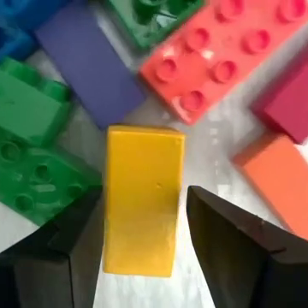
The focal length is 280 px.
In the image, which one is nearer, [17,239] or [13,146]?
[13,146]

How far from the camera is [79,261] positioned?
6.7cm

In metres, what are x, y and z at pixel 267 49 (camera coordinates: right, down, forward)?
(0.043, -0.041, 0.115)

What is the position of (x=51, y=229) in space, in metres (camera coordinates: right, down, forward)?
(-0.026, 0.019, 0.068)

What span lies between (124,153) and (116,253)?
0.04 meters

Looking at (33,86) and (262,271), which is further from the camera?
(33,86)

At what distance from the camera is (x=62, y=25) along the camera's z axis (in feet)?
0.35

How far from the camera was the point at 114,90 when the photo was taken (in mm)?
116

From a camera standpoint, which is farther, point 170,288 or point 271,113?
point 170,288

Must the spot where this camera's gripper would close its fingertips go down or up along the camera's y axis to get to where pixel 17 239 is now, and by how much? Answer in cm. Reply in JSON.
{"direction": "down", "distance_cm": 2.7}

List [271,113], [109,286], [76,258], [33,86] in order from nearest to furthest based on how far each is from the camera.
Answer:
[76,258] < [33,86] < [271,113] < [109,286]

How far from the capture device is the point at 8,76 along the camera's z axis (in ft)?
0.31

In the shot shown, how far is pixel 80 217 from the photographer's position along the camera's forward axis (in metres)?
0.08

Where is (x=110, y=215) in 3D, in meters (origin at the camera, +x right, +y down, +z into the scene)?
(-0.017, 0.024, 0.108)

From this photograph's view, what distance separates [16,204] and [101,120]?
5.1 centimetres

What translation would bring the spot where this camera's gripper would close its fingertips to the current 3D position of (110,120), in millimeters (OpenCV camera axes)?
(-14, -33, 8)

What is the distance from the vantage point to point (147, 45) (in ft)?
0.35

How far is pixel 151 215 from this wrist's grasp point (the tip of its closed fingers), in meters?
0.006

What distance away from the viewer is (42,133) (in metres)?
0.10

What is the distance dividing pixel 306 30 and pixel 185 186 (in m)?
0.09

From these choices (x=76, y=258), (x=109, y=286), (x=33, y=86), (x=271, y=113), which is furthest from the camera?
(x=109, y=286)

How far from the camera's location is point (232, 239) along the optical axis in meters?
0.07

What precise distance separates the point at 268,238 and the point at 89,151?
3.54 inches

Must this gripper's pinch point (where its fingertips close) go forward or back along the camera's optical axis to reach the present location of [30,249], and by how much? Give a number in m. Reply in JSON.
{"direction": "back", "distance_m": 0.052}

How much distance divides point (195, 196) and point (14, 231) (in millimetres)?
99

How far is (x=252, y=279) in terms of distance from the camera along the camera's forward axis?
0.222 feet

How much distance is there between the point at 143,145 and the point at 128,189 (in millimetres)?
18
